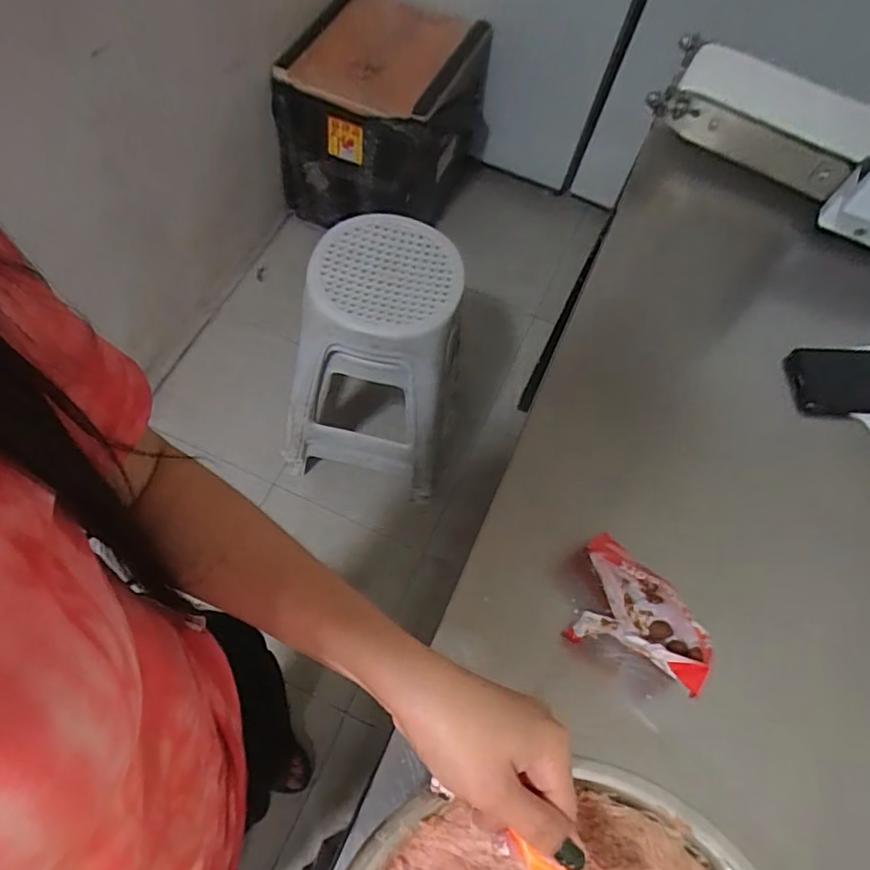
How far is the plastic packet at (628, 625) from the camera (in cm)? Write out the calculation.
Edges: (578, 616), (709, 675)
Real size ≈ 12.4 cm
Size in the image = √((709 − 578)² + (675 − 616)²) = 144 px
Focal length ≈ 580 px
Distance = focal length × real size / size in the image = 580 × 12.4 / 144 = 49.9 cm
